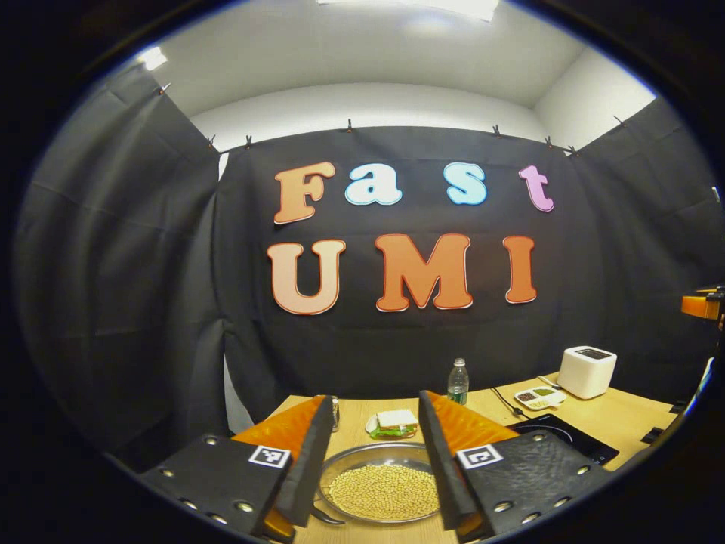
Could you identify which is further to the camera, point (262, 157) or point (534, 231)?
point (262, 157)

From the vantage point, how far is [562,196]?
801 mm

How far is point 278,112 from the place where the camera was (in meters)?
0.982

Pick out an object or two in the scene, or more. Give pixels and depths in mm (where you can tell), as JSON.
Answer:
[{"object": "toaster", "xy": [587, 371]}, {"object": "pot", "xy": [381, 492]}, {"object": "bottle", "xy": [457, 381], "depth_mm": 562}, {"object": "sandwich", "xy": [393, 424], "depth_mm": 517}]

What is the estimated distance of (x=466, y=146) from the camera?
2.871 ft

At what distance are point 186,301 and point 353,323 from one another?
2.114 feet

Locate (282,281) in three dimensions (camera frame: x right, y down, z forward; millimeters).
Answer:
(-304, 39, 875)

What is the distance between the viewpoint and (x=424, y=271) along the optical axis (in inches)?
32.53

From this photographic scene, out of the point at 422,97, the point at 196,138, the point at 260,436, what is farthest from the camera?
the point at 422,97

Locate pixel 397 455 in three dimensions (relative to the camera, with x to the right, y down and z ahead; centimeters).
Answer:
(7.0, 44.7, 36.9)

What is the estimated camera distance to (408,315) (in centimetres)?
81.9

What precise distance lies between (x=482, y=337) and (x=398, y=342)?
0.317 metres

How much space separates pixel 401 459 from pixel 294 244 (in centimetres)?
84.9

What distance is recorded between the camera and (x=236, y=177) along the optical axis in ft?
3.020

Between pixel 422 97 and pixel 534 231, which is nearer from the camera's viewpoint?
pixel 534 231

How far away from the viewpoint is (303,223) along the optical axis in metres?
0.897

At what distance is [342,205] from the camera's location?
88.8 centimetres

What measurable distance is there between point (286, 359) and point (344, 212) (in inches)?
26.54
